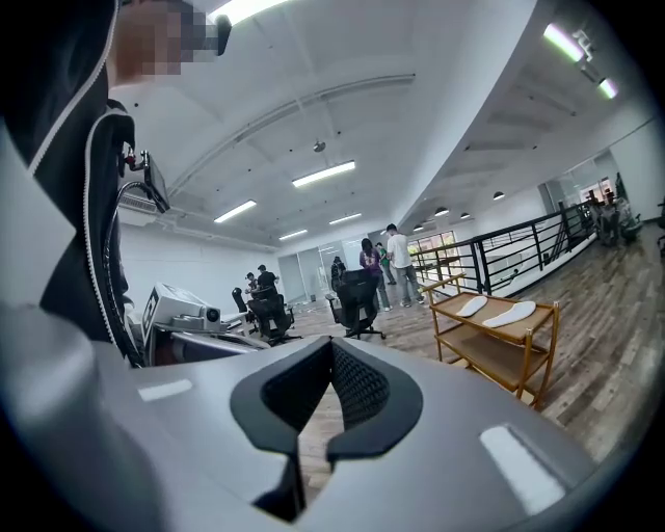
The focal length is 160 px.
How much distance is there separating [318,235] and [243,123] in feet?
14.648

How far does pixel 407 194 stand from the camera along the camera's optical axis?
3662mm

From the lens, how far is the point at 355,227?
18.753ft

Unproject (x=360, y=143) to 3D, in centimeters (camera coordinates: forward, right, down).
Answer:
(303.3, 59.5, -254.8)

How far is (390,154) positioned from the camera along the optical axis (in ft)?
11.434

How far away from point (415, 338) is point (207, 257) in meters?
5.312

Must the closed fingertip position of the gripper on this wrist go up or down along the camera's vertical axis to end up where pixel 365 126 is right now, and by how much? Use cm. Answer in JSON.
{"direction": "up", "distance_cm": 266.0}

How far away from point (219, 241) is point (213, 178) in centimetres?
233.0

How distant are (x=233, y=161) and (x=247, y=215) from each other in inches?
99.95

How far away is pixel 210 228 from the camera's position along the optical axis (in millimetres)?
3822

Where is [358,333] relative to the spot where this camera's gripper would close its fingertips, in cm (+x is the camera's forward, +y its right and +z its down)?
(184.3, 34.7, 94.9)

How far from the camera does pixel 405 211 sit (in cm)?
419.0

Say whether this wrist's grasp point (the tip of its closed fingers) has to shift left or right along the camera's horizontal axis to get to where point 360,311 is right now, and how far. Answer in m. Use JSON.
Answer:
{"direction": "right", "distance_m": 0.322}

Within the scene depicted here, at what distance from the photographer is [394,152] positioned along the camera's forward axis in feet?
11.175

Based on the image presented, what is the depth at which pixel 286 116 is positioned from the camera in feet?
5.908

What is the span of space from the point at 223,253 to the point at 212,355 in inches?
222.36

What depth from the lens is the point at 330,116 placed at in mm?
2215

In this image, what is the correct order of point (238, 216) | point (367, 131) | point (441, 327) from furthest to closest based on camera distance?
point (238, 216), point (367, 131), point (441, 327)

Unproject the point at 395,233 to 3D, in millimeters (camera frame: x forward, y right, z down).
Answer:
(3253, 1347, -533)

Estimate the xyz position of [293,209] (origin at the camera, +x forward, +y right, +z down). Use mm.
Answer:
(5515, -1461, -1775)

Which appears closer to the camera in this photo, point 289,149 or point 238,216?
point 289,149

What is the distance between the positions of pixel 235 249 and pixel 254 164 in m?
3.308

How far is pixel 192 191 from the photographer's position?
2837mm

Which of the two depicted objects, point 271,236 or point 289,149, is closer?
point 289,149

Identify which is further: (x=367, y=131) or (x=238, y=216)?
(x=238, y=216)

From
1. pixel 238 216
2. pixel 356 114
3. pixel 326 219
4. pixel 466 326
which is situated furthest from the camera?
pixel 326 219

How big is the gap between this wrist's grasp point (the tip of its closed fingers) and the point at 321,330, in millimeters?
3047
